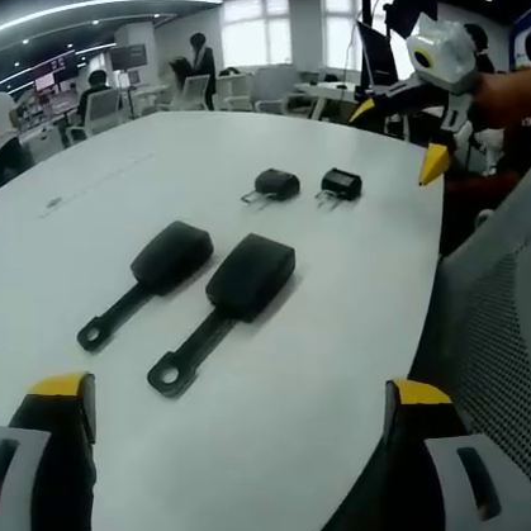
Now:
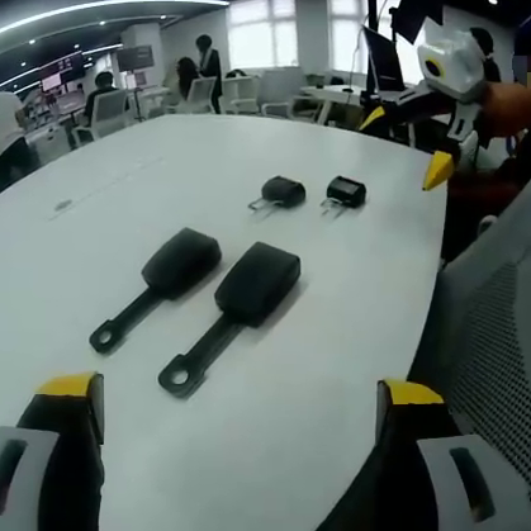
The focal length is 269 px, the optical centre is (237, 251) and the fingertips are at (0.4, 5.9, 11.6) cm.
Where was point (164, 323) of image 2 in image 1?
[153, 320]
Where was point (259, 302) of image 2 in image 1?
[252, 296]
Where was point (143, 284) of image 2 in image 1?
[133, 279]
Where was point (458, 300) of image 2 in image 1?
[457, 292]
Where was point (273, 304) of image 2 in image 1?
[267, 298]
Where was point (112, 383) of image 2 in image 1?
[102, 382]
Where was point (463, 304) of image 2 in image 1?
[463, 296]
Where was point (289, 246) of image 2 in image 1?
[284, 238]
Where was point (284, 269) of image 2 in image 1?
[278, 261]
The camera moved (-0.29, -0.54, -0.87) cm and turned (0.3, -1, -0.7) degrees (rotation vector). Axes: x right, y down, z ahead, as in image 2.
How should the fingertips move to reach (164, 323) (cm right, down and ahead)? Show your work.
Match in image 1: (153, 320)
Lens distortion: small
Corrected for the turn = (153, 320) rotated by (-0.3, 1, 0.7) degrees = (157, 320)
Disparity in x = 157 - 164 = -7 px, too small to triangulate
Depth by eye ≈ 23.2 cm
Right of the camera ≈ -6.7 cm
Down from the camera ≈ 6.6 cm
Offset = (right, down, depth) - fingertips = (-6.7, 6.6, 23.2) - (0.4, 5.9, 11.6) = (-7.1, 0.7, 11.6) cm
Between the fingers? no
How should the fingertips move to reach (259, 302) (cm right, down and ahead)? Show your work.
Match in image 1: (252, 296)
Lens distortion: small
Corrected for the turn = (252, 296) rotated by (-0.3, 1, 0.7) degrees = (256, 298)
Disparity in y = 298 - 302 = -4 px, too small to triangulate
Depth by eye ≈ 21.2 cm
Right of the camera = (x - centre x) · depth / focal length = (259 - 237) · 21.2 / 269 = 1.7 cm
Down from the camera = (y - centre y) · depth / focal length = (302 - 251) · 21.2 / 269 = 4.0 cm
Offset = (right, down, depth) - fingertips = (1.7, 4.0, 21.2) - (0.4, 5.9, 11.6) = (1.3, -1.9, 9.6) cm
Between the fingers? no
